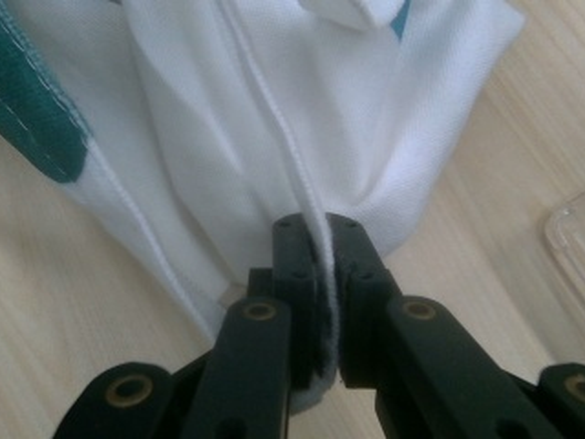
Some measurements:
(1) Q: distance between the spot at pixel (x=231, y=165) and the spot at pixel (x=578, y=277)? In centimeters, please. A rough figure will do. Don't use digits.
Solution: fourteen centimetres
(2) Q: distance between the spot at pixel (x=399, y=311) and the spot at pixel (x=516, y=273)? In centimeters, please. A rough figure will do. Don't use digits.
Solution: eleven centimetres
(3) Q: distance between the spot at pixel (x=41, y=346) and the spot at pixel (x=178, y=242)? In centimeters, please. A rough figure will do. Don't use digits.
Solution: seven centimetres
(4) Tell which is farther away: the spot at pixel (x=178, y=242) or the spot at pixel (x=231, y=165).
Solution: the spot at pixel (x=178, y=242)
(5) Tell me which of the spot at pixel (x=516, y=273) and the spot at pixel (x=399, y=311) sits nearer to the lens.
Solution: the spot at pixel (x=399, y=311)
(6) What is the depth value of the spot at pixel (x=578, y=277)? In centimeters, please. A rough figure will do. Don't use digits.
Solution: fifteen centimetres
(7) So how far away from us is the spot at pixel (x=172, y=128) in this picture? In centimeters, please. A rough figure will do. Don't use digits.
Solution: thirteen centimetres
